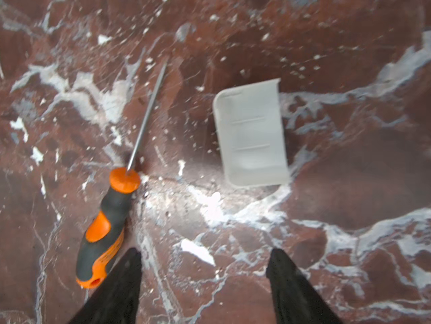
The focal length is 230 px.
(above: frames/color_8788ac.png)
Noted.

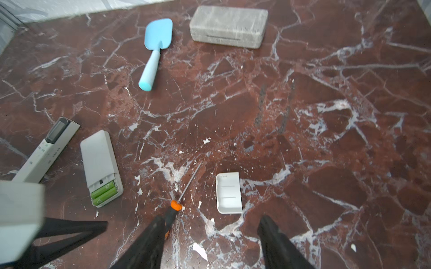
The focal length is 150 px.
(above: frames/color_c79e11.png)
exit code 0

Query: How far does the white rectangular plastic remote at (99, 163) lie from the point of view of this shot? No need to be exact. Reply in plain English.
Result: Close to 11 in.
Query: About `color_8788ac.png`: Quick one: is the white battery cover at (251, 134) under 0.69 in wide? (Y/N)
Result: N.
